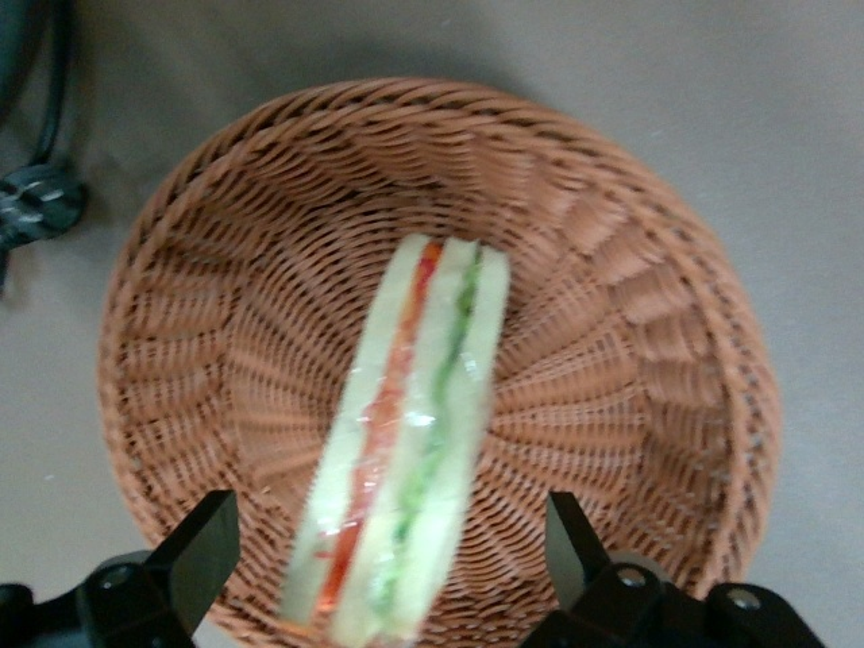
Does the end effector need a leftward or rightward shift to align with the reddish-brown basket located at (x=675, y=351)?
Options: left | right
right

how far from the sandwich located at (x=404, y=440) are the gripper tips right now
1.9 centimeters.

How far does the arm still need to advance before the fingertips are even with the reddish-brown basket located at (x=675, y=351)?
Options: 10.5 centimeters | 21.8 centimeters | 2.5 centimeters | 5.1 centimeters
5.1 centimeters

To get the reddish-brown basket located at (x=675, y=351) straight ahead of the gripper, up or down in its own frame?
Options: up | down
up

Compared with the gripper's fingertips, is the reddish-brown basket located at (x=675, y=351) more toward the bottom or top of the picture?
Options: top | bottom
top

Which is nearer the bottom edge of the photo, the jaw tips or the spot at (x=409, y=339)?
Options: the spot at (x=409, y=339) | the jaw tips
the jaw tips

